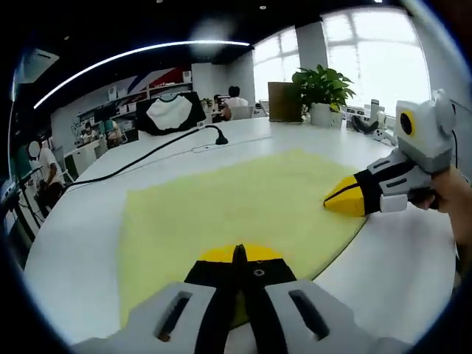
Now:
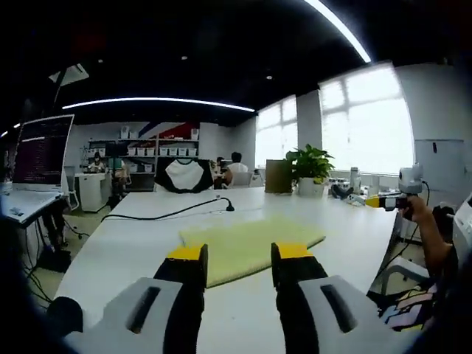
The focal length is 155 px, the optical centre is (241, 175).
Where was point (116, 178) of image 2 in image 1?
[111, 140]
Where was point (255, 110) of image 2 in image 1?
[250, 44]
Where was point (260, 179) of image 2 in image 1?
[263, 112]
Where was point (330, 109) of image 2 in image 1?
[336, 42]
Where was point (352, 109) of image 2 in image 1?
[361, 44]
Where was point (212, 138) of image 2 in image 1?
[207, 77]
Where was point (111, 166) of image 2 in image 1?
[103, 130]
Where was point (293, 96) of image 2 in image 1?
[293, 27]
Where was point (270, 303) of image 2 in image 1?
out of view
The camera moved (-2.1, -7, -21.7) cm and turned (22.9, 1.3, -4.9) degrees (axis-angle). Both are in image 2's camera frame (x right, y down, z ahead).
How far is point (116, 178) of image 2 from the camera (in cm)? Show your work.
Same point in image 1: (111, 140)
Lens distortion: too large to triangulate
Estimated depth ≈ 304.9 cm
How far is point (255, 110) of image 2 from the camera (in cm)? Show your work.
Same point in image 1: (250, 44)
Lens distortion: too large to triangulate
Estimated depth ≈ 443.8 cm
